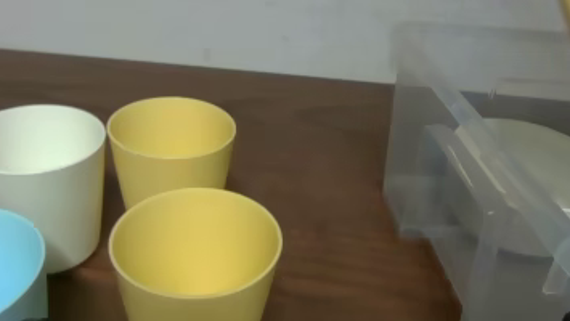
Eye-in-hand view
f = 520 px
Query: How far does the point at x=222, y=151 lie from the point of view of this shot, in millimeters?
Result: 305 millimeters
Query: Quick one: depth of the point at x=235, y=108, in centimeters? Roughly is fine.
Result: 53 centimeters
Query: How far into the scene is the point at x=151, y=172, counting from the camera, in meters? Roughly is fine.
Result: 0.29 meters
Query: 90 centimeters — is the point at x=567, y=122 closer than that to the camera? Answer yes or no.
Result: Yes
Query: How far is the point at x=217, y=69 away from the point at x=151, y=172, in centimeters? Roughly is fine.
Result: 33 centimeters
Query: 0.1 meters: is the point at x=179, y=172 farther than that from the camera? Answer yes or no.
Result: Yes
